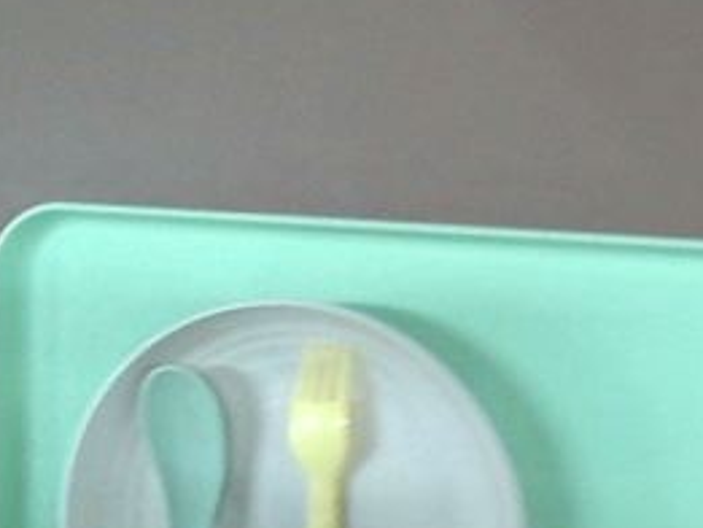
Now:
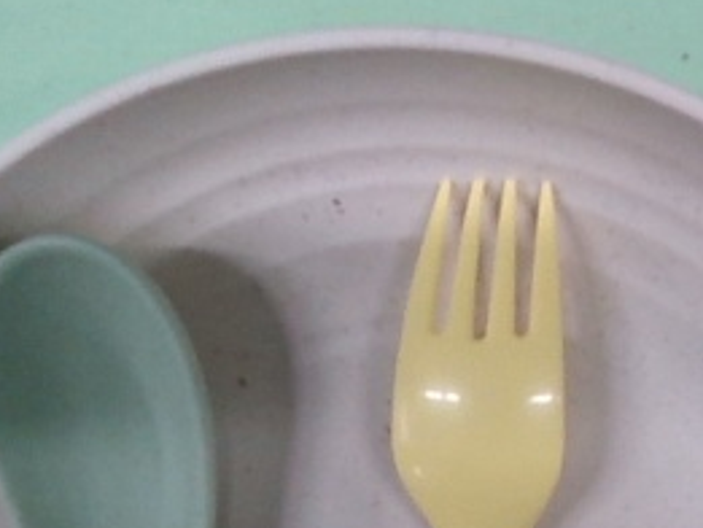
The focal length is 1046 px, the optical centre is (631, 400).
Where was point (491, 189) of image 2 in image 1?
[325, 344]
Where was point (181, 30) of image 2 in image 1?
[216, 282]
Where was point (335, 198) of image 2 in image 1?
[270, 346]
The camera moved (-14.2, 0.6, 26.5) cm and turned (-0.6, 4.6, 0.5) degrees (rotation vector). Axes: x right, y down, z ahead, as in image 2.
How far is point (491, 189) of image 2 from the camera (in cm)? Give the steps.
Same point in image 1: (325, 344)
Lens distortion: small
Corrected for the turn = (325, 344) rotated by (0.6, -4.6, -0.5) degrees = (231, 334)
Parallax in x = 231 - 491 = -260 px
Pixels from centre = 231 - 631 = -400 px
Depth = (focal length × move right - pixels from centre × move ahead) / parallax = (1046 × (-14.2) - (-400) × 26.5) / (-260) = (-14853.2 - (-10600)) / (-260) = -4253.2 / (-260) = 16.4 cm
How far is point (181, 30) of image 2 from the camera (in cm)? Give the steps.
Same point in image 1: (216, 282)
Lens distortion: small
Corrected for the turn = (216, 282) rotated by (0.6, -4.6, -0.5) degrees = (114, 271)
Parallax in y = 271 - 30 = 241 px
Pixels from centre = 271 - 400 = -129 px
Depth = (focal length × move down - pixels from centre × move ahead) / parallax = (1046 × 0.6 - (-129) × 26.5) / 241 = (627.6 - (-3418.5)) / 241 = 4046.1 / 241 = 16.8 cm
